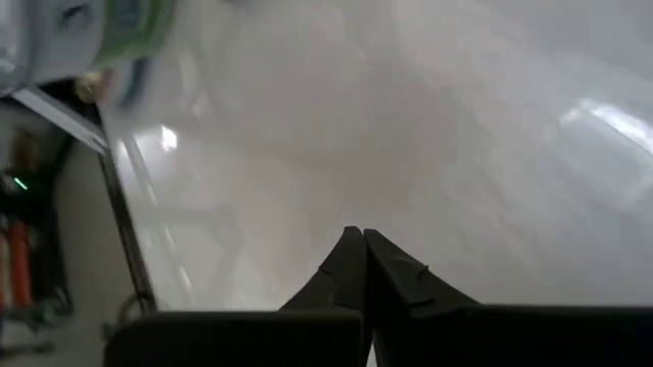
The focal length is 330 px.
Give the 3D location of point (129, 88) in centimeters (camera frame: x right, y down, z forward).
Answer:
(-23.6, -11.3, 38.7)

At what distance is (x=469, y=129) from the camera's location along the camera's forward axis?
0.16 metres

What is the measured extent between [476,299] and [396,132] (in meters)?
0.09

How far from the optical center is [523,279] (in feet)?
0.46

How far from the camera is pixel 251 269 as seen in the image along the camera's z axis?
23.9 centimetres

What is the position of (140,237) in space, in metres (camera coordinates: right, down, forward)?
(-0.201, 0.056, 0.349)

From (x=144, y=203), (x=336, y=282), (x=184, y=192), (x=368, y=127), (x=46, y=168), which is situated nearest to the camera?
(x=336, y=282)

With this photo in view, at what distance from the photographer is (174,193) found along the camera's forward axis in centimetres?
31.7

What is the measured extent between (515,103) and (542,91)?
11mm

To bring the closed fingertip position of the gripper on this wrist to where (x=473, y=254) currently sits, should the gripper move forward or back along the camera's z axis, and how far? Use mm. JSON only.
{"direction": "forward", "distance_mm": 42}

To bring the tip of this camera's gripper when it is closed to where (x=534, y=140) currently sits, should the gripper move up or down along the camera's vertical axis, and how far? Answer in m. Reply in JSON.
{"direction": "up", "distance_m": 0.038}

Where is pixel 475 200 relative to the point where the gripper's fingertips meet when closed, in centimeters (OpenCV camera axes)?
(5.8, -1.1, 4.5)

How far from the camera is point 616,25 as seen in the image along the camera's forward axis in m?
0.13

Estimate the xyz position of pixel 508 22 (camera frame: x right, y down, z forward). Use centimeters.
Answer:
(8.5, -7.7, 15.5)

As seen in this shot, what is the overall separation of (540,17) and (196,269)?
0.29 meters

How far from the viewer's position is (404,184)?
0.580 ft

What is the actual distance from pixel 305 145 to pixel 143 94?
27.7 centimetres

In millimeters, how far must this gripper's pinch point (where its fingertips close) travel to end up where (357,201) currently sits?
84

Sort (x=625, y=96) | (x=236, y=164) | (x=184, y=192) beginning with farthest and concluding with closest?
(x=184, y=192) > (x=236, y=164) > (x=625, y=96)

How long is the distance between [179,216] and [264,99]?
14.2cm

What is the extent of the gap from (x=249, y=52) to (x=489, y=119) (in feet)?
0.66

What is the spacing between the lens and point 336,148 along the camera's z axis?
20.7 centimetres

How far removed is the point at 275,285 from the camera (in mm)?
222

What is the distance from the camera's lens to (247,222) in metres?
0.25

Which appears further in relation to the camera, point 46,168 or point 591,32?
point 46,168

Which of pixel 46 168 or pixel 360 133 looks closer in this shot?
pixel 360 133

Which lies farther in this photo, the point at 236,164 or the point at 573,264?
the point at 236,164
